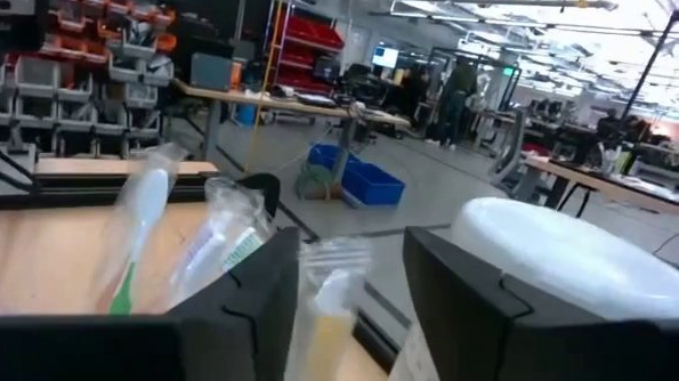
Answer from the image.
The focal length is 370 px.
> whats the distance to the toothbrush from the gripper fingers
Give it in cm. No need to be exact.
Around 15cm, I'd say.
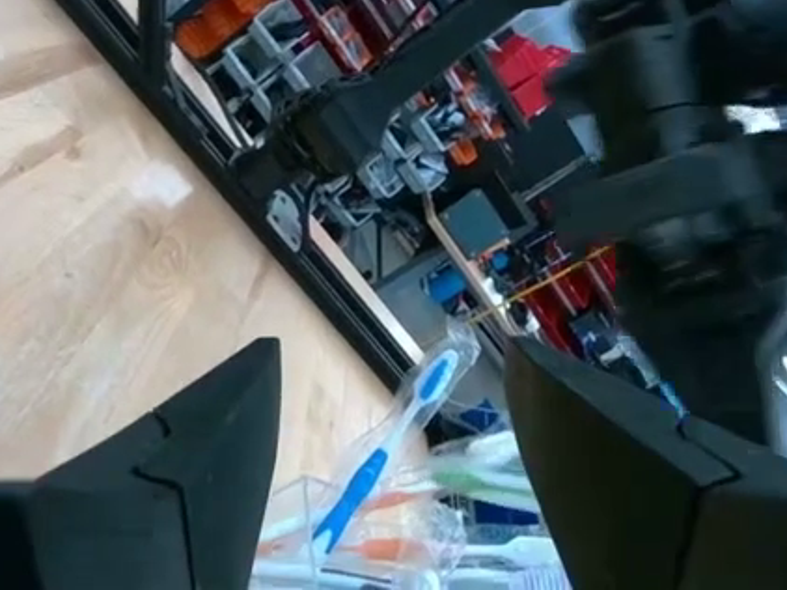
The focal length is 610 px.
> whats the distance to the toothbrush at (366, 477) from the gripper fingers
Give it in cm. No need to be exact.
Around 23cm, I'd say.
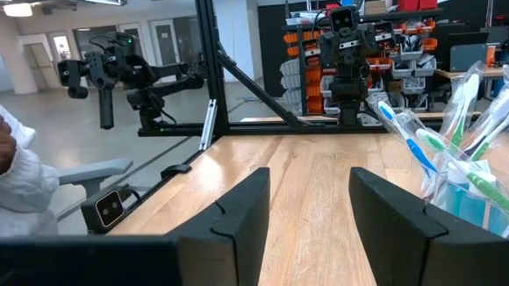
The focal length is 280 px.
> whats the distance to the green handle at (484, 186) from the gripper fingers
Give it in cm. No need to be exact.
Around 27cm, I'd say.
